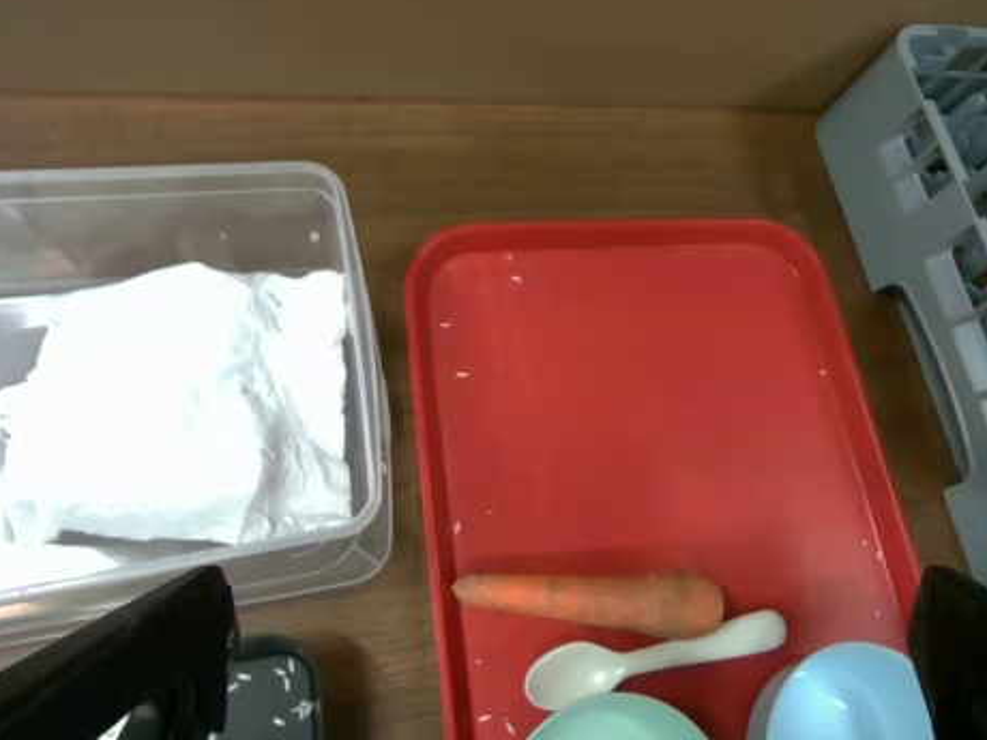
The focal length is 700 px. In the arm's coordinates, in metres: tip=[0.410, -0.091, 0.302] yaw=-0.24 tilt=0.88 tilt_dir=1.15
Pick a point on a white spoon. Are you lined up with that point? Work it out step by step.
White spoon: pixel (580, 672)
Where the gripper would land if it went straight down: (454, 641)
Error right in the picture ≈ 0.067 m
Error up in the picture ≈ -0.014 m
Picture right, in the arm's axes = (cos(yaw), sin(yaw)) = (cos(-0.24), sin(-0.24)) = (0.971, -0.238)
Picture up, in the arm's axes = (-sin(yaw), cos(yaw)) = (0.238, 0.971)
Move = error right × picture right + error up × picture up = 0.067 × (0.971, -0.238) + (-0.014) × (0.238, 0.971) = (0.062, -0.030) m
New position = tip + move = (0.410, -0.091) + (0.062, -0.030) = (0.472, -0.121) m
Length of the move = √(0.062² + (-0.030)²) = 0.069 m
Lined up (within 0.02 m)? 0.069 ≥ 0.02, so no
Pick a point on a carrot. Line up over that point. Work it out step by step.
Carrot: pixel (655, 603)
Where the gripper would land if it went straight down: (454, 641)
Error right in the picture ≈ 0.103 m
Error up in the picture ≈ 0.019 m
Picture right, in the arm's axes = (cos(yaw), sin(yaw)) = (cos(-0.24), sin(-0.24)) = (0.971, -0.238)
Picture up, in the arm's axes = (-sin(yaw), cos(yaw)) = (0.238, 0.971)
Move = error right × picture right + error up × picture up = 0.103 × (0.971, -0.238) + 0.019 × (0.238, 0.971) = (0.105, -0.006) m
New position = tip + move = (0.410, -0.091) + (0.105, -0.006) = (0.515, -0.097) m
Length of the move = √(0.105² + (-0.006)²) = 0.105 m
Already lined up (within 0.02 m)? 0.105 ≥ 0.02, so no
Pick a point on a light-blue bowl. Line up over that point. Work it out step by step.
Light-blue bowl: pixel (846, 696)
Where the gripper would land if it went straight down: (454, 641)
Error right in the picture ≈ 0.226 m
Error up in the picture ≈ -0.028 m
Picture right, in the arm's axes = (cos(yaw), sin(yaw)) = (cos(-0.24), sin(-0.24)) = (0.971, -0.238)
Picture up, in the arm's axes = (-sin(yaw), cos(yaw)) = (0.238, 0.971)
Move = error right × picture right + error up × picture up = 0.226 × (0.971, -0.238) + (-0.028) × (0.238, 0.971) = (0.213, -0.081) m
New position = tip + move = (0.410, -0.091) + (0.213, -0.081) = (0.623, -0.172) m
Length of the move = √(0.213² + (-0.081)²) = 0.228 m
Already lined up (within 0.02 m)? 0.228 ≥ 0.02, so no
